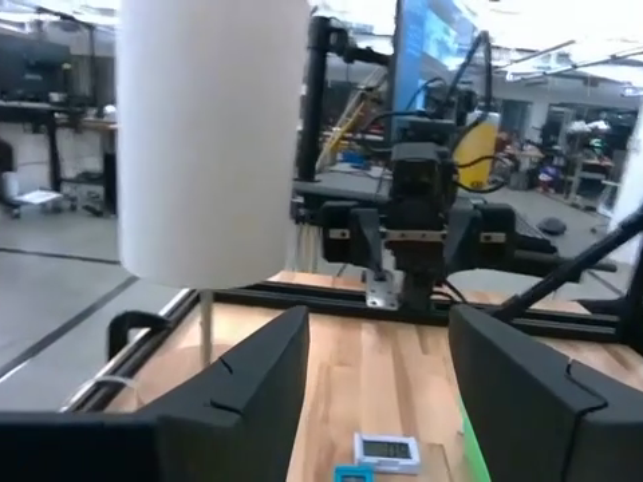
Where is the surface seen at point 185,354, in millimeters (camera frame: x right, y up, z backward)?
(-158, -132, -513)

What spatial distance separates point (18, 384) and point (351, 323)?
168.5 centimetres

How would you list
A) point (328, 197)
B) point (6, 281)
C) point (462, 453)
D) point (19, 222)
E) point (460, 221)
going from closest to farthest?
point (460, 221) → point (462, 453) → point (328, 197) → point (6, 281) → point (19, 222)

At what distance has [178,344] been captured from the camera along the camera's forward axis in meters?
0.589

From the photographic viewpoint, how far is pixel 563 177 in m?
4.436

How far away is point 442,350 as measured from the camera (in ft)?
2.065

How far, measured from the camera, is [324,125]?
1082 mm

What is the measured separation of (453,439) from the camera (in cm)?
45.0

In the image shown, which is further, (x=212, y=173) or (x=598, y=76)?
(x=598, y=76)

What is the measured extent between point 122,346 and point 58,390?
4.787 ft

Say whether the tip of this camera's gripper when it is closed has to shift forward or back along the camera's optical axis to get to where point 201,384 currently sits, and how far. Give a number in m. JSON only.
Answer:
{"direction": "back", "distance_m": 0.043}

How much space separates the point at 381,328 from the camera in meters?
0.681

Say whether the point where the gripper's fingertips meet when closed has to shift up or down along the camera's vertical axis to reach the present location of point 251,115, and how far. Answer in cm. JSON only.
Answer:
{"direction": "up", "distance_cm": 11.9}

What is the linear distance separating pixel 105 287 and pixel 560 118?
14.600 feet

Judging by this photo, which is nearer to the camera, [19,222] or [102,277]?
[102,277]

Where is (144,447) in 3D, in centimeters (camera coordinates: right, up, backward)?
(-1.5, -1.7, -3.6)

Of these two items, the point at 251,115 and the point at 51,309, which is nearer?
the point at 251,115

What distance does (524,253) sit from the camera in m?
0.921

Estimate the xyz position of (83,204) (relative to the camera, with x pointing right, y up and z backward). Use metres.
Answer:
(-2.097, 0.325, -3.926)

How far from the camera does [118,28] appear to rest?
0.336 meters

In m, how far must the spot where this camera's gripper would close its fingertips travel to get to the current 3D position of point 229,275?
0.283

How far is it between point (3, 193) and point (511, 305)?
161.23 inches

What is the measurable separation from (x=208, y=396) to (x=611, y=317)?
0.852 m

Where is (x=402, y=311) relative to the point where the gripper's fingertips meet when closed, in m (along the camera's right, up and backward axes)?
(0.119, -0.096, -0.603)

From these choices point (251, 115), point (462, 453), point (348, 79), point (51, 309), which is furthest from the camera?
point (51, 309)

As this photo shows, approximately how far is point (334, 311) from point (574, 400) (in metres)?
0.668

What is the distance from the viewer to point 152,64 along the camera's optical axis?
32.5cm
